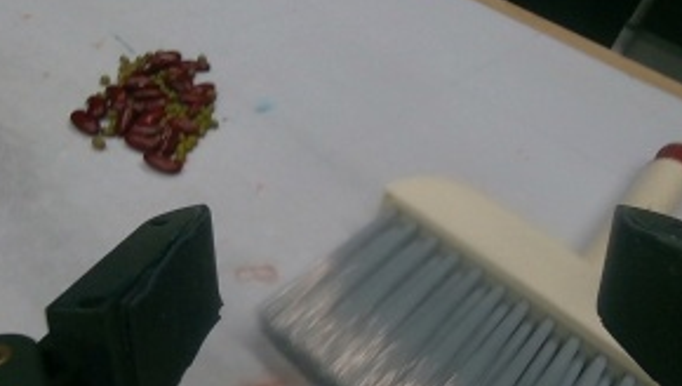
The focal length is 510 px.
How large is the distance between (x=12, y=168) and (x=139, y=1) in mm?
163

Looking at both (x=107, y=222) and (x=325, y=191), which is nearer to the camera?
(x=107, y=222)

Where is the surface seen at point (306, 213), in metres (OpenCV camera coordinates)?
(-0.013, 0.008, 0.208)

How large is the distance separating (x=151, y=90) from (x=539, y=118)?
0.217 m

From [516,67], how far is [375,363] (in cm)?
26.7

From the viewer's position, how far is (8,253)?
0.169m

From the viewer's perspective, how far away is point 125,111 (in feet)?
0.751

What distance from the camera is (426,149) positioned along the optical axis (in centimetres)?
25.9

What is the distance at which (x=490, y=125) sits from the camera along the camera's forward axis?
289mm

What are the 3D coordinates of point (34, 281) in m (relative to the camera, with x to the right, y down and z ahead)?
(-0.095, 0.028, 0.163)

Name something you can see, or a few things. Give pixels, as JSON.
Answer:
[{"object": "red-tipped handle pointing away", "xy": [647, 196]}]

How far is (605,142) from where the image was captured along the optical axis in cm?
30.1

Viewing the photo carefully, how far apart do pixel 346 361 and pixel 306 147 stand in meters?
0.112

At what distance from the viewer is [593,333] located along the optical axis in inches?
6.57

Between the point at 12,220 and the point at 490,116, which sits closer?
the point at 12,220

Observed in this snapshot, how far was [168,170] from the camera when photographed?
210 mm

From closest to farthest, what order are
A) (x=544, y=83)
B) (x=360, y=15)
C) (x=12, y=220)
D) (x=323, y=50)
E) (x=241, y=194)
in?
(x=12, y=220)
(x=241, y=194)
(x=323, y=50)
(x=544, y=83)
(x=360, y=15)

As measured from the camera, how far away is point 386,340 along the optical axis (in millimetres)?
167
